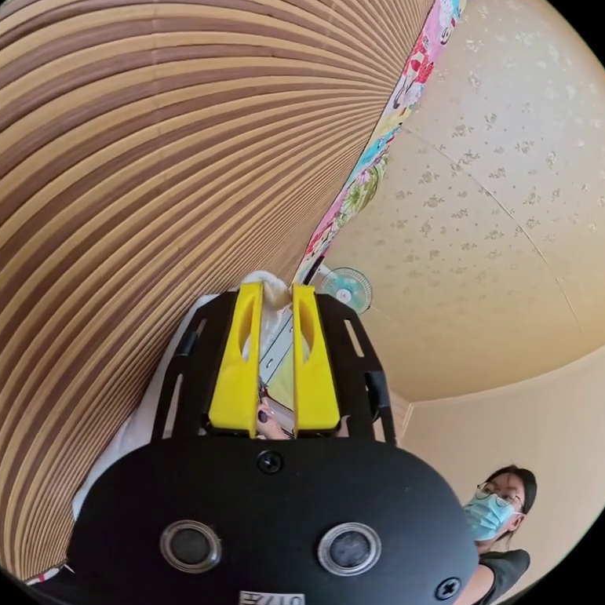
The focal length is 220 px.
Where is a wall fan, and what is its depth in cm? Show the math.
Position in the image: (348, 286)
Edges: (325, 274), (371, 300)
Size in the image = √((371 - 325)² + (300 - 274)²) = 53 px
Real size ≈ 31.6 cm
Distance = focal length × real size / size in the image = 220 × 31.6 / 53 = 131.2 cm
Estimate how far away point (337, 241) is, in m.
1.377
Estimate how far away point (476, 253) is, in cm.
86.8
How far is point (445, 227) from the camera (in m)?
0.899
